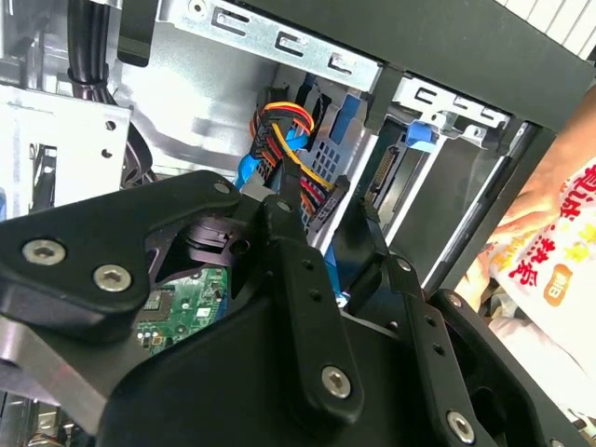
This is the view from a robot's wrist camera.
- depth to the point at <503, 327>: 29.0 inches
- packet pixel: <559, 242>
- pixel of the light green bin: no light green bin in this image
